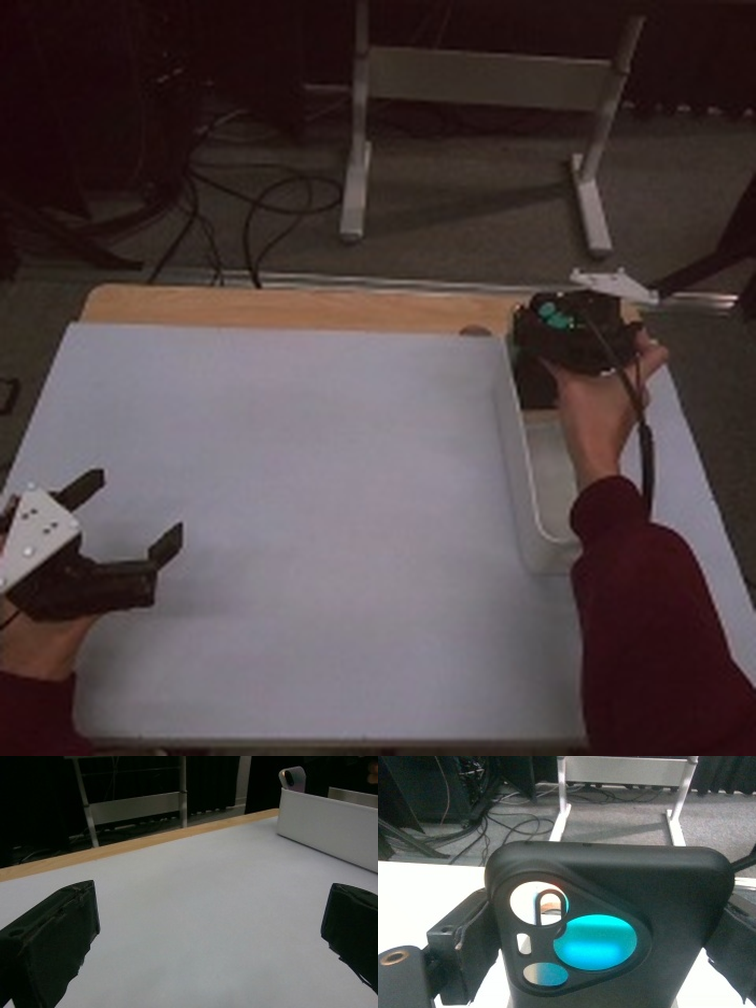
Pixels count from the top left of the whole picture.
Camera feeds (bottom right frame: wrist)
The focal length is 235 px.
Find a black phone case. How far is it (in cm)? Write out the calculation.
Location: (606, 934)
Endpoints: (499, 928), (714, 928)
Apparent size = 714 − 499 = 215 px
True size ≈ 7.5 cm
Depth = focal length × true size / apparent size = 235 × 7.5 / 215 = 8.2 cm
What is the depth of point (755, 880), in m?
1.224
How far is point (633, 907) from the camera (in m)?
0.075
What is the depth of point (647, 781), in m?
1.445
